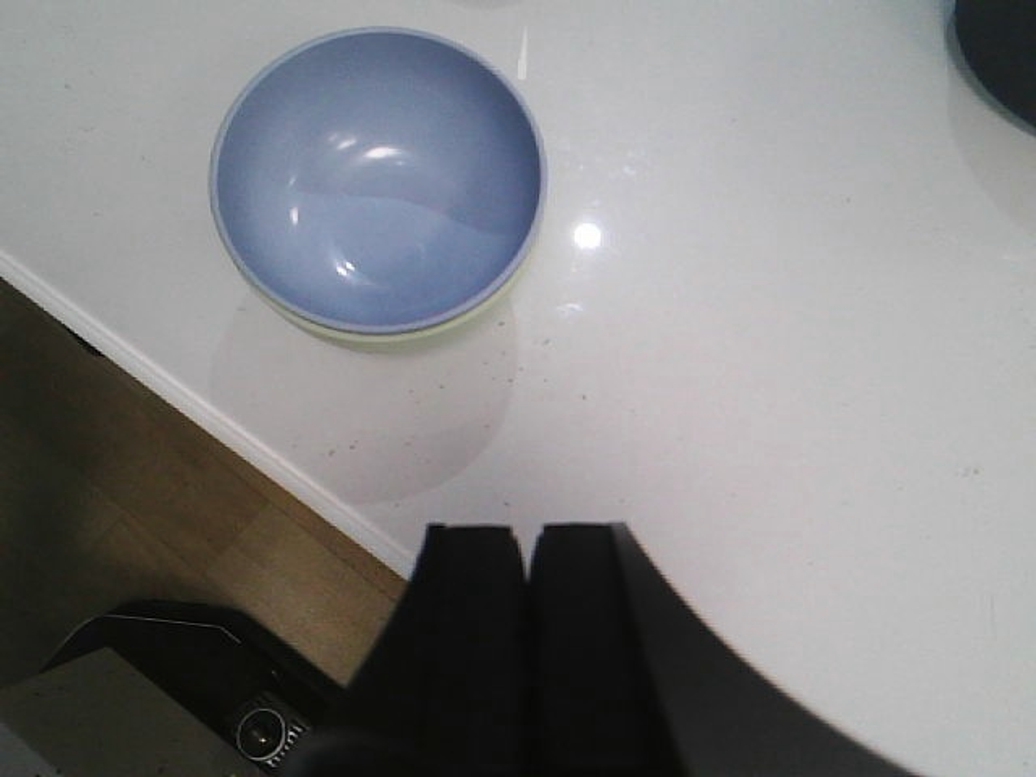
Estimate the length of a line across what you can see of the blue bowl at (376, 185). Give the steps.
Real size ≈ 13.2 cm
Edge pixels: (211, 183), (543, 183)
Size in pixels = 543 - 211 = 332 px
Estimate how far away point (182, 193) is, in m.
0.400
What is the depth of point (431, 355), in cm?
37.1
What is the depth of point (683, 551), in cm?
34.1
